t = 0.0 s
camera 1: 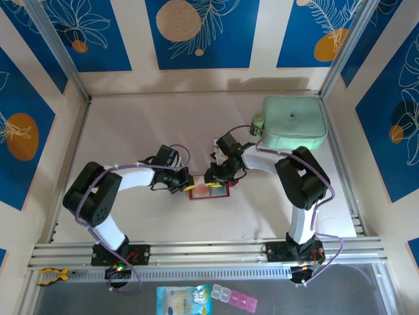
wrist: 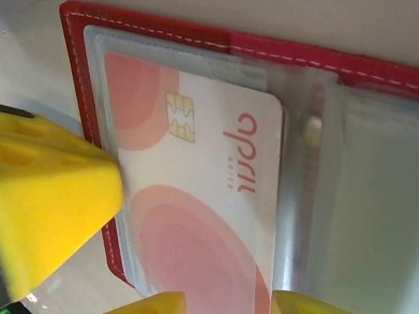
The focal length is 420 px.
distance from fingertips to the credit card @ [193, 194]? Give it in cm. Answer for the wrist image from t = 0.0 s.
3.1cm

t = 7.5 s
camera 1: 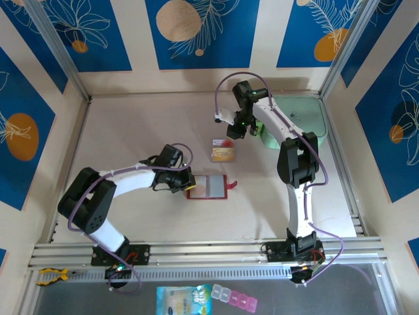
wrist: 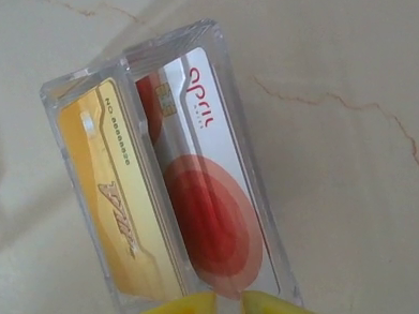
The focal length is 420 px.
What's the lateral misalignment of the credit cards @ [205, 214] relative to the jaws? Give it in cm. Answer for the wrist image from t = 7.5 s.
0.8cm to the left

